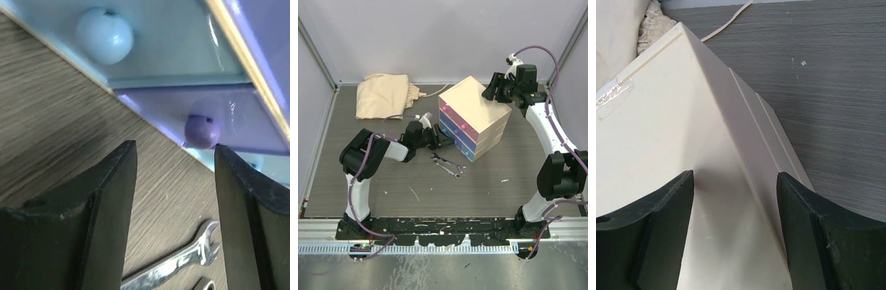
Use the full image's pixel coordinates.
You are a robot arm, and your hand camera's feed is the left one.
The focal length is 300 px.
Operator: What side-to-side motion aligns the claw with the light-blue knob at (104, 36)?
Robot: left 21 mm
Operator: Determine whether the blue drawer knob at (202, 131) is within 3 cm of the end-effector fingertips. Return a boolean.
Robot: true
